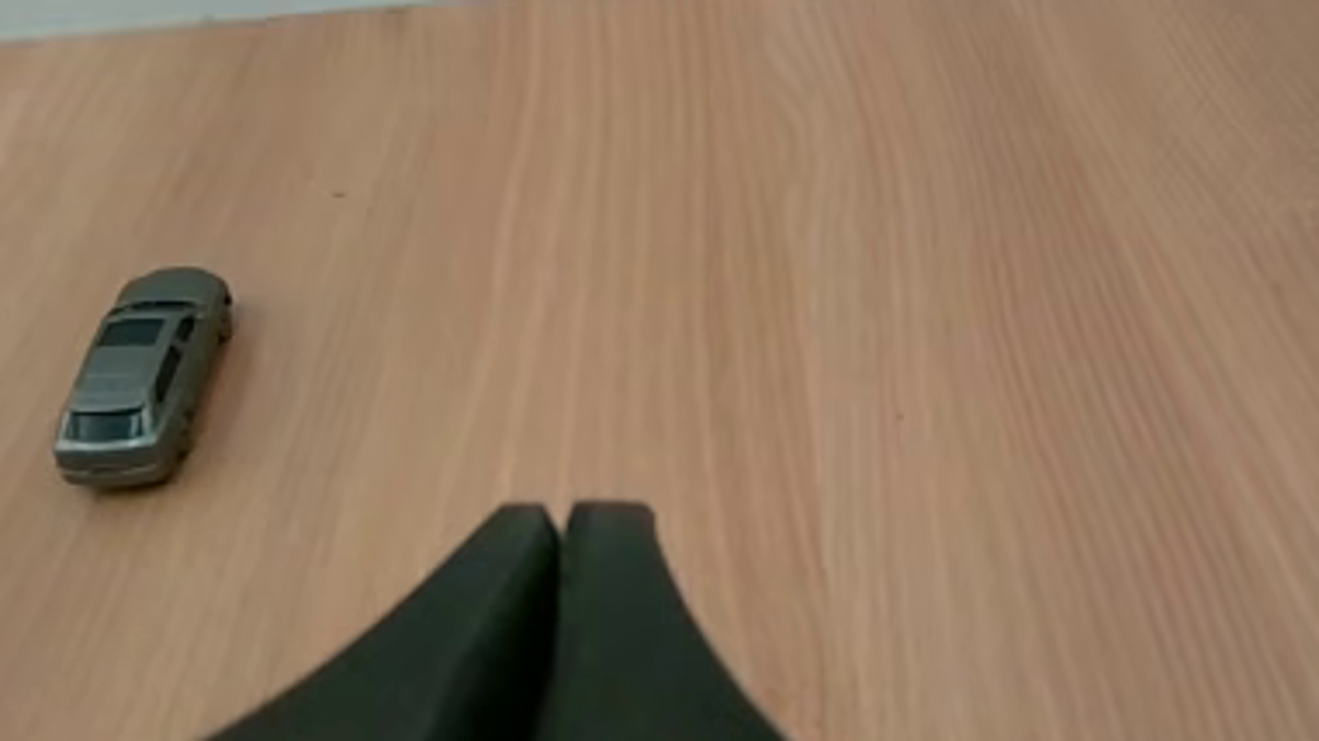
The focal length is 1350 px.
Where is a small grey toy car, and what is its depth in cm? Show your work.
Pixel: (143, 372)
Edges: (83, 357), (204, 400)
Apparent size = sqrt((204 - 83)^2 + (400 - 357)^2) = 128 px
True size ≈ 2.8 cm
Depth = focal length * true size / apparent size = 1350 * 2.8 / 128 = 29.5 cm
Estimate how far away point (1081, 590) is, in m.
0.254
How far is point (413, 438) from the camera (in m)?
0.304
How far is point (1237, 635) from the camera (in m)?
0.243
